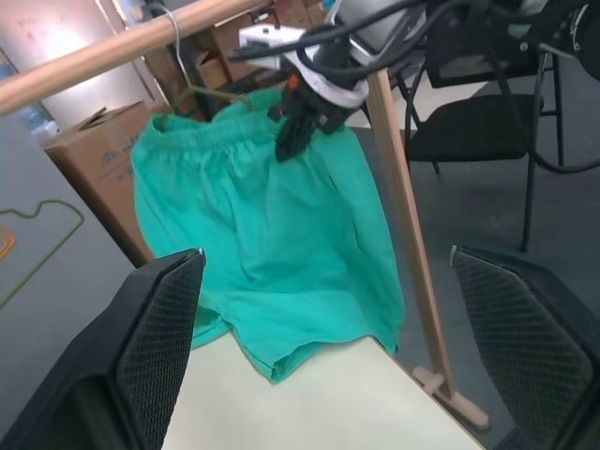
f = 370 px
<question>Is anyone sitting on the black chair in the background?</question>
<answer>No, nobody is.</answer>
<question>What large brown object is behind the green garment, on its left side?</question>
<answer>A cardboard box is behind the green garment on the left.</answer>
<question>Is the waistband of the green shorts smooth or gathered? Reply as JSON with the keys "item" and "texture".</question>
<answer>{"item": "waistband of the green shorts", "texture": "gathered"}</answer>
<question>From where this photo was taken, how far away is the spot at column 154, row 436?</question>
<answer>69 mm</answer>
